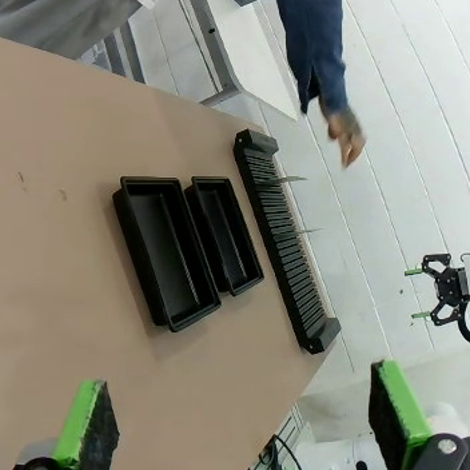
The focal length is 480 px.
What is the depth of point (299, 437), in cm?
110.9
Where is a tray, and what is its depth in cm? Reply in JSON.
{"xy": [163, 242], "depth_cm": 62.8}
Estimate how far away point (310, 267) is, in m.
1.13
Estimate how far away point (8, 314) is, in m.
0.37
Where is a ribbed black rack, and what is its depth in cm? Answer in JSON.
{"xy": [254, 148], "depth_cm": 101.9}
